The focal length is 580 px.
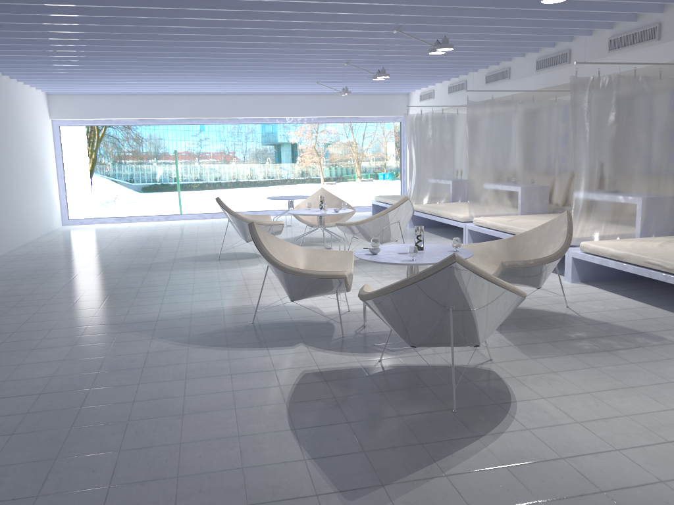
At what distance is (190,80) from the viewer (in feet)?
31.4

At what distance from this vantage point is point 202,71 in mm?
8590

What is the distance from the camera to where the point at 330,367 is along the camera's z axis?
3.39 m

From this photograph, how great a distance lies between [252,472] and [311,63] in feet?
21.6

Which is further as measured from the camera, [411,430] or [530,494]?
[411,430]

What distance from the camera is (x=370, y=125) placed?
1395 centimetres

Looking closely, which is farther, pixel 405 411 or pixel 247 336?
pixel 247 336

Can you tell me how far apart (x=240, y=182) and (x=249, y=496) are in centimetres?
1180

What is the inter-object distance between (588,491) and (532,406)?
0.73 meters

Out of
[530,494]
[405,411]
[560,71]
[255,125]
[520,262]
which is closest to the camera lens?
[530,494]

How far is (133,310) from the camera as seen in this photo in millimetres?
4782

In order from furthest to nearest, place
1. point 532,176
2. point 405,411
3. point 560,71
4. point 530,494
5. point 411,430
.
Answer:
1. point 532,176
2. point 560,71
3. point 405,411
4. point 411,430
5. point 530,494

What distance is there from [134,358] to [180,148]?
33.4ft

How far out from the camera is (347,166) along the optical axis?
14.0 metres

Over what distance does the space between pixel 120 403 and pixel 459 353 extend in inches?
77.1

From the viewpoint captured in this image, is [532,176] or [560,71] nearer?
[560,71]

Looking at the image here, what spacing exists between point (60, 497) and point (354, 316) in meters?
2.61

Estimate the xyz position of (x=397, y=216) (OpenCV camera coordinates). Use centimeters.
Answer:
(67, -40, 646)

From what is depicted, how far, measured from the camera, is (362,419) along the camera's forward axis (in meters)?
2.71

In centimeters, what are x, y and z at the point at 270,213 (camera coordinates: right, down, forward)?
(-139, -81, 1211)

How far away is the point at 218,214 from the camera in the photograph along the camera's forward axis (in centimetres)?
1188

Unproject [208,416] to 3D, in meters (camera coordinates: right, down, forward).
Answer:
(-0.61, 0.78, 2.79)

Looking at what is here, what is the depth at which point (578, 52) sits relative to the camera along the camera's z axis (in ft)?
22.0
